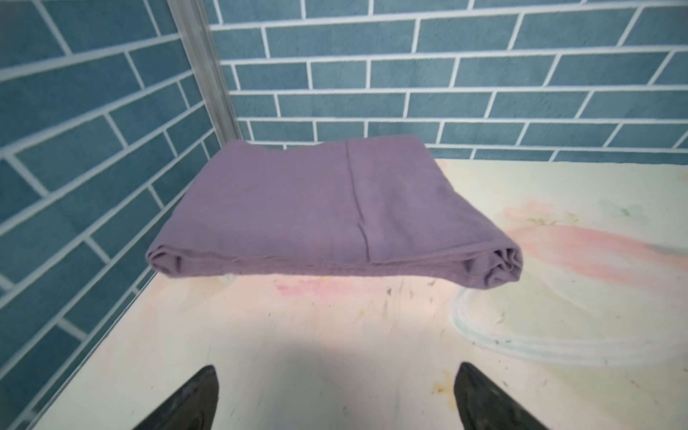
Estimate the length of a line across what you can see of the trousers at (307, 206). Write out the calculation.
Real size ≈ 31.9 cm
Opposite edges: (179, 202), (481, 213)
Apparent size = √((481 − 179)² + (213 − 202)²) = 302 px
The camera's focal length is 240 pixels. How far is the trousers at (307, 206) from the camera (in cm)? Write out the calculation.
Depth = focal length × real size / apparent size = 240 × 31.9 / 302 = 25.4 cm
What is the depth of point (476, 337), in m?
0.192
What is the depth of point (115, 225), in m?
0.271
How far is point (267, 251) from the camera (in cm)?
22.4
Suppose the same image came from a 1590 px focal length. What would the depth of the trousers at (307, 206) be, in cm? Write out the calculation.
Depth = focal length × real size / apparent size = 1590 × 31.9 / 302 = 168.0 cm
